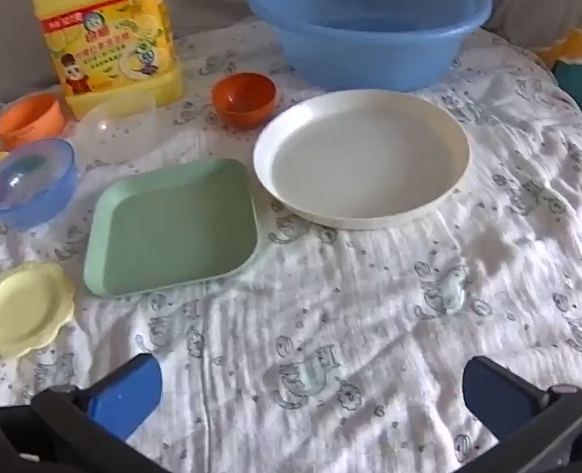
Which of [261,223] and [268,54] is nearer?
[261,223]

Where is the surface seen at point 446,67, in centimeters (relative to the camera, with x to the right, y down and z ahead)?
(17.1, -18.9, 47.8)

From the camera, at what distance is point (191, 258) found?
1.174 ft

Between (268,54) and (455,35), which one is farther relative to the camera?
(268,54)

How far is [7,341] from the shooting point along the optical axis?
1.020 feet

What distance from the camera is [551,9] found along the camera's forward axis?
0.534 metres

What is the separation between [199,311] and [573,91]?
21.09 inches

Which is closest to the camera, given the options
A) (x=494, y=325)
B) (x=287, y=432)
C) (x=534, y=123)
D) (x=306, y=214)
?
(x=287, y=432)

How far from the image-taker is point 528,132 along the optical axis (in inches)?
16.12

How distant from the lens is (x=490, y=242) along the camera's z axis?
0.326m

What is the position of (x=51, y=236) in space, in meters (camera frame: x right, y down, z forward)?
(-0.225, -0.001, 0.400)

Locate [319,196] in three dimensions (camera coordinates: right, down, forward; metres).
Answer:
(0.024, -0.033, 0.390)

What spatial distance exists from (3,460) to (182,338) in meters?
0.257

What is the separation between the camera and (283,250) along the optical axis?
0.354m

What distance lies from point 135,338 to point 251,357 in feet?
0.273

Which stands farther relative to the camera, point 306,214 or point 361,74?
point 361,74

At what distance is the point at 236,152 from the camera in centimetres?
44.6

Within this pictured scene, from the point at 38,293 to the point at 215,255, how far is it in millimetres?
157

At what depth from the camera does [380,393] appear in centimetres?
26.2

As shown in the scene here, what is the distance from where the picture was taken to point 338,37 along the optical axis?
1.315 ft

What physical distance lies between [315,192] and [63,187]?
0.752 feet

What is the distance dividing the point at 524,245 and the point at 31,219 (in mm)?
419

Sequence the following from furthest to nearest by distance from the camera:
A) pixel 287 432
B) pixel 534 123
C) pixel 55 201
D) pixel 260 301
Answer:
pixel 534 123
pixel 55 201
pixel 260 301
pixel 287 432
